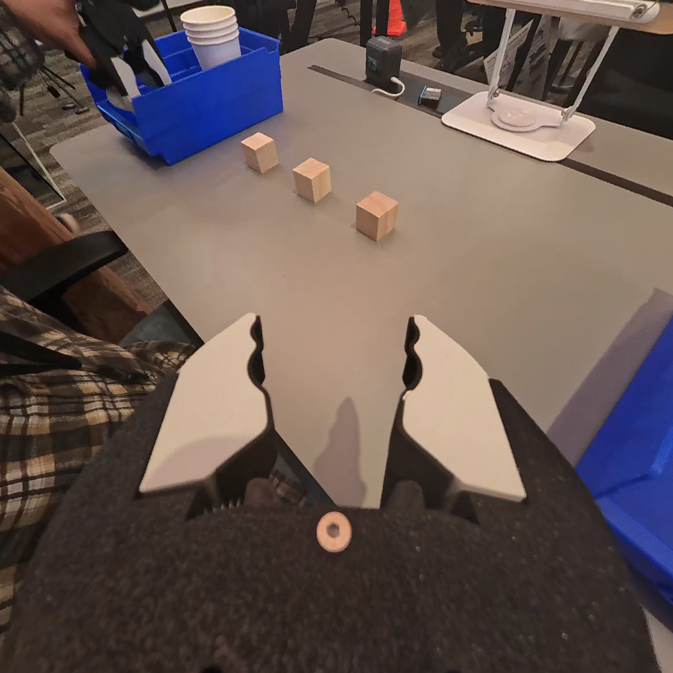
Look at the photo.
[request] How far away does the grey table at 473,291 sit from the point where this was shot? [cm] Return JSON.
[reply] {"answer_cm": 33.3}
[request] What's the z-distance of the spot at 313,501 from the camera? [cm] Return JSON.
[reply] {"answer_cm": 31.9}
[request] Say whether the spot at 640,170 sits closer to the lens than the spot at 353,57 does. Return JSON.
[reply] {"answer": true}
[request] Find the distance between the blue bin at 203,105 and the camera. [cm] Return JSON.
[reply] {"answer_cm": 47.2}
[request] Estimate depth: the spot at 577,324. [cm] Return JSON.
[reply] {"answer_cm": 30.4}
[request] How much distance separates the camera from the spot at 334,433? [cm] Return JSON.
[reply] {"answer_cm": 26.1}
